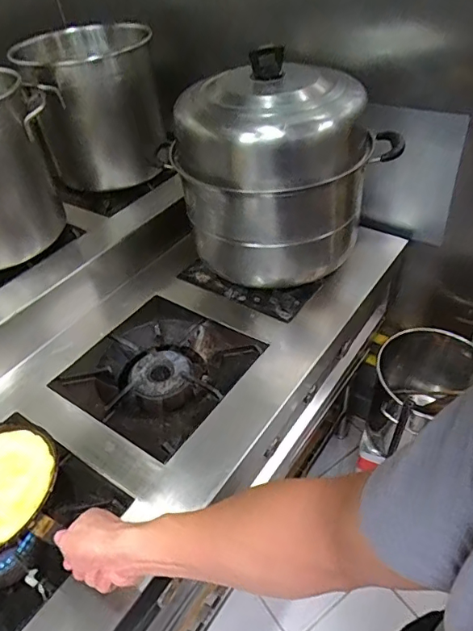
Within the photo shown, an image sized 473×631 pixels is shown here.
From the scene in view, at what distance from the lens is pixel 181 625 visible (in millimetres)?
1127

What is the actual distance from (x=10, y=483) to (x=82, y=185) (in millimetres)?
729

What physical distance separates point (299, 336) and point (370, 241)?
29.0 cm

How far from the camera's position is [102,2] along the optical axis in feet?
4.30

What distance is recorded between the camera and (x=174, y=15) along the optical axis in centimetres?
115.5

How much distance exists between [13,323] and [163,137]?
0.57m

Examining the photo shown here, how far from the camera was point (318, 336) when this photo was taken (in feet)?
3.83

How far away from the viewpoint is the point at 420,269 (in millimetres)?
1247

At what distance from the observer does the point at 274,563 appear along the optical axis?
15.60 inches

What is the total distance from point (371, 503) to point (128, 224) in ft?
3.12

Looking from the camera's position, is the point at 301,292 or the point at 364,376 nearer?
the point at 301,292

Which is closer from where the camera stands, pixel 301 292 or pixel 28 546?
pixel 28 546

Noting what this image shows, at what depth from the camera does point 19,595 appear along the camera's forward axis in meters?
0.65

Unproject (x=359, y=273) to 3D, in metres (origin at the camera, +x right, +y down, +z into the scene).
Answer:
(0.302, -0.104, 1.167)

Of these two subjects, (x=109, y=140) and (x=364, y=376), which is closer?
(x=109, y=140)

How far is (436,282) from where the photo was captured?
1293mm

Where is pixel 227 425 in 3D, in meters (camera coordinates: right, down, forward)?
(-0.021, 0.254, 1.096)

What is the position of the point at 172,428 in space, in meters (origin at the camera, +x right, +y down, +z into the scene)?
(-0.106, 0.187, 0.787)

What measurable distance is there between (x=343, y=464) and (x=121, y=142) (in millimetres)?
1230

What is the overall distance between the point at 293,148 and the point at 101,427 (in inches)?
23.17

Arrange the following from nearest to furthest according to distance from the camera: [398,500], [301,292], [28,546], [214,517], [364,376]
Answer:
[398,500] < [214,517] < [28,546] < [301,292] < [364,376]

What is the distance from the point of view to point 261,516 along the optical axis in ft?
1.38

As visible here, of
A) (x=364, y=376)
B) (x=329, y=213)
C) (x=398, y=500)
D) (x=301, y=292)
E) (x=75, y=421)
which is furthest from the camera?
(x=364, y=376)
